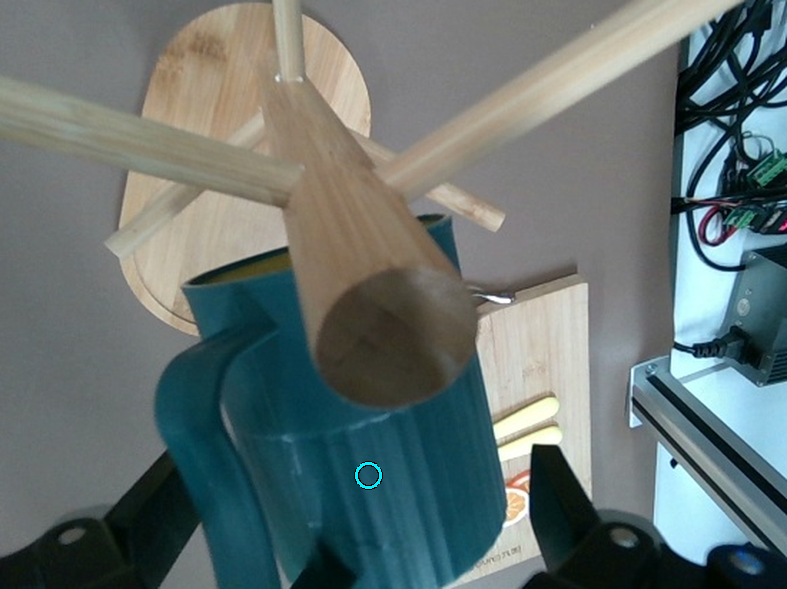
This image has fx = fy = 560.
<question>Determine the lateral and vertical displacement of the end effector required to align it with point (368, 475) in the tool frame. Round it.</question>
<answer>Move the gripper 0 centimetres right and 2 centimetres up.</answer>
